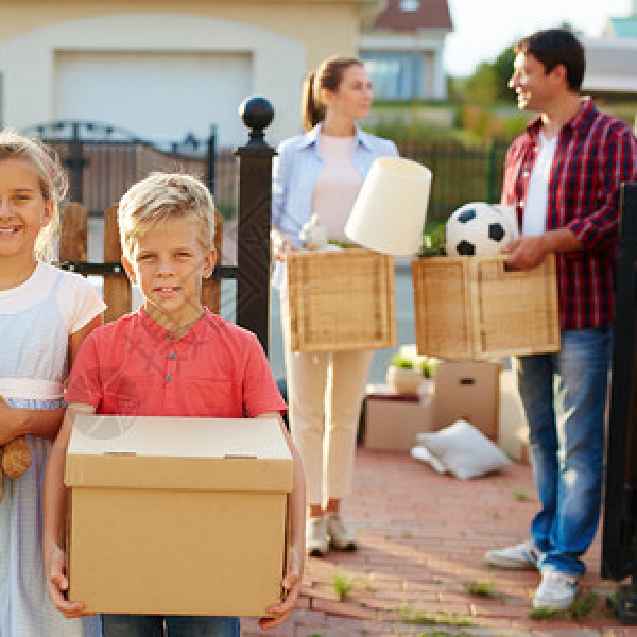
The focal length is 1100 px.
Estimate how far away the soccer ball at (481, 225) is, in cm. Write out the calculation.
Opposite edges: (444, 229), (518, 229)
Physical span: about 27.6 cm
Span in pixels = 518 - 444 = 74 px
Depth = focal length * physical span / span in pixels = 1100 * 27.6 / 74 = 410.3 cm
